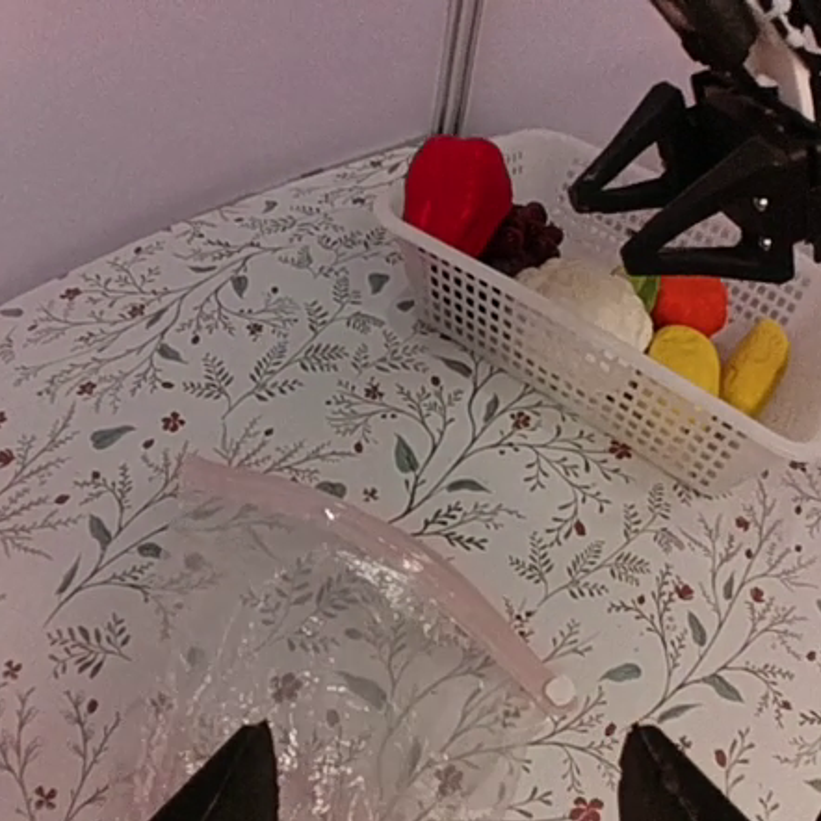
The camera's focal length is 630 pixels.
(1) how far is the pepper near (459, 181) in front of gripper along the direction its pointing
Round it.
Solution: Around 37 cm forward.
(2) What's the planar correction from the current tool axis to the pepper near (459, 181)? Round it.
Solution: The gripper should go 1 cm right and 7 cm up.
